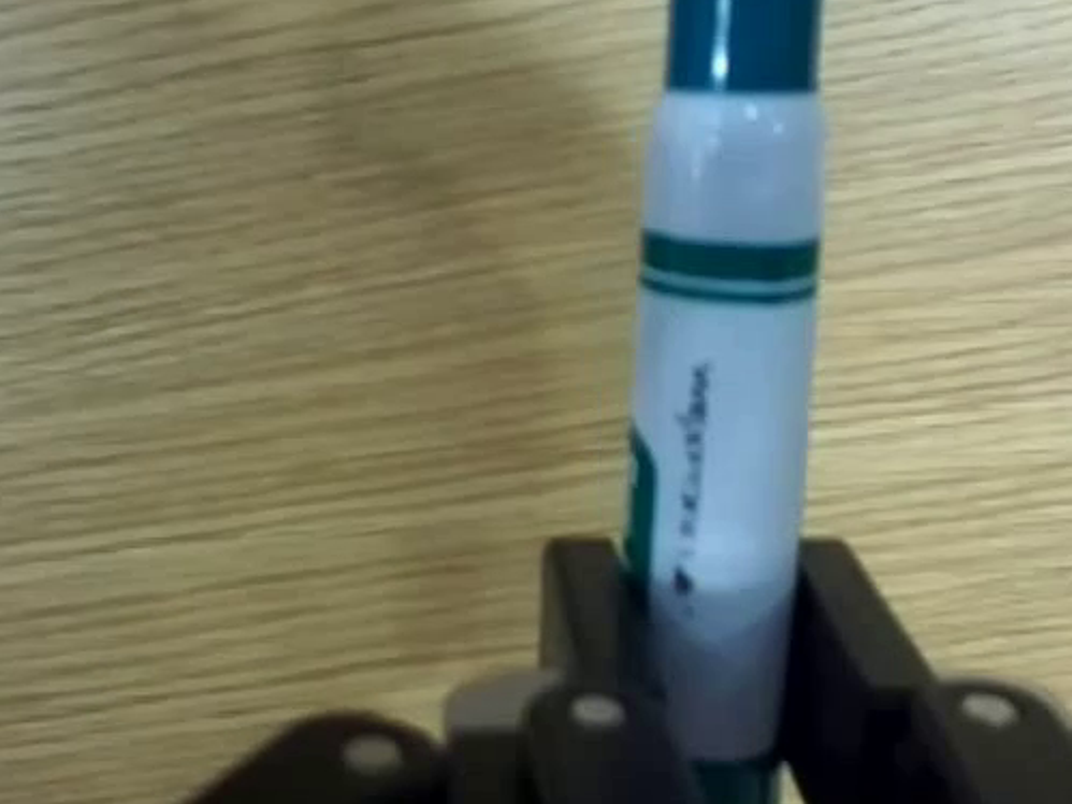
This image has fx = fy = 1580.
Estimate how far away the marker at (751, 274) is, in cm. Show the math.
Physical span ~ 1.6 cm
Edges: (640, 269), (814, 277)
Span in the image = sqrt((814 - 640)**2 + (277 - 269)**2) = 174 px
Depth = focal length * physical span / span in the image = 1580 * 1.6 / 174 = 14.5 cm
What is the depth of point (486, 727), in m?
0.135
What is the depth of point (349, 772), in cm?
11.7
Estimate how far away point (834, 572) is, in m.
0.157
